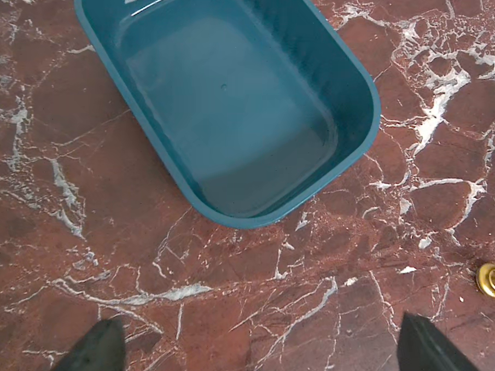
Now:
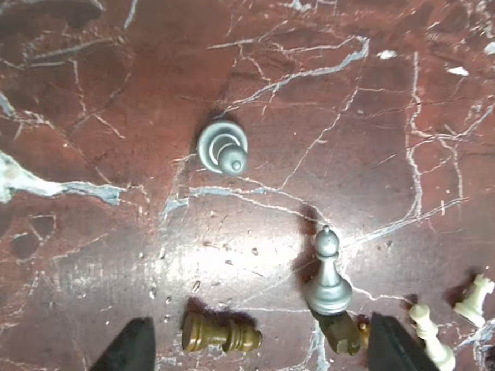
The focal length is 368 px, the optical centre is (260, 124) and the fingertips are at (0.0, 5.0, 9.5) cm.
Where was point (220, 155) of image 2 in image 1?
out of view
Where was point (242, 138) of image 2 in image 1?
out of view
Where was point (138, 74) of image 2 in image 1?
[191, 368]
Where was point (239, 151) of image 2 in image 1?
out of view
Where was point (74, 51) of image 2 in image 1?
[149, 369]
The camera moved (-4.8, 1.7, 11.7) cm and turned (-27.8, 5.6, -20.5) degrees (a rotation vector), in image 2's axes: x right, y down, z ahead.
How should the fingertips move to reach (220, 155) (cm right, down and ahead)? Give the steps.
Match in image 1: out of view, so can't triangulate
Estimated depth ≈ 17.9 cm
Right of the camera = (x − centre x) × depth / focal length = (220 − 260) × 17.9 / 368 = -1.9 cm
Down from the camera = (y − centre y) × depth / focal length = (155 − 124) × 17.9 / 368 = 1.5 cm
From the fingertips = (right, down, depth) − fingertips = (-1.9, 1.5, 17.9) − (0.0, 5.0, 9.5) = (-1.9, -3.5, 8.4) cm
Between the fingers? no
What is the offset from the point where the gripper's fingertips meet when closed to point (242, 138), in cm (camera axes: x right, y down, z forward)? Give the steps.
Match in image 1: out of view, so can't triangulate
Estimated depth ≈ 18.4 cm
Right of the camera = (x − centre x) × depth / focal length = (242 − 260) × 18.4 / 368 = -0.9 cm
Down from the camera = (y − centre y) × depth / focal length = (138 − 124) × 18.4 / 368 = 0.7 cm
From the fingertips = (right, down, depth) − fingertips = (-0.9, 0.7, 18.4) − (0.0, 5.0, 9.5) = (-0.9, -4.3, 8.9) cm
Between the fingers? no
